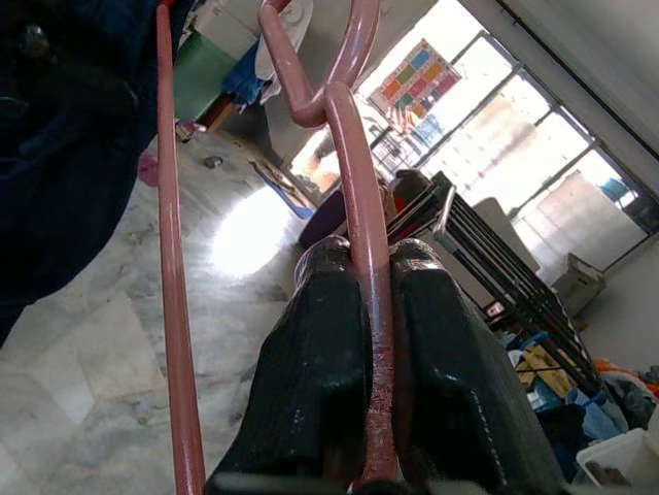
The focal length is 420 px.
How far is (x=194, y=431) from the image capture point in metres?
0.106

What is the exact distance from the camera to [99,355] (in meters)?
1.055

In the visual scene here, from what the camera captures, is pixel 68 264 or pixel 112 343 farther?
pixel 112 343

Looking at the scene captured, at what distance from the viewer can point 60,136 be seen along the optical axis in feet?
0.818

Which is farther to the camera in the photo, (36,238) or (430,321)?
(36,238)

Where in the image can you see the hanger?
(366, 267)

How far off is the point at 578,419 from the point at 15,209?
3.322 feet

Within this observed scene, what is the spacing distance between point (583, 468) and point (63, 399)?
1.290 m

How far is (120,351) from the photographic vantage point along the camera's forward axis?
1114mm

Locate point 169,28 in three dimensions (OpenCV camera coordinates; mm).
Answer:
(-97, -129, 252)

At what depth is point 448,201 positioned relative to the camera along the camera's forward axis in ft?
3.838

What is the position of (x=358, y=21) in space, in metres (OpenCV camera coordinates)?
(0.008, -0.057, 0.107)

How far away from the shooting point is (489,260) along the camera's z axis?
0.997m

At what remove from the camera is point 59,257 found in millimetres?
292

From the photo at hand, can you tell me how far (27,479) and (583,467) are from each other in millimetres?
1278

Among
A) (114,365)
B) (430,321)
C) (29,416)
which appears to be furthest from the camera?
(114,365)

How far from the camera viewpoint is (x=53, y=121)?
0.241 metres
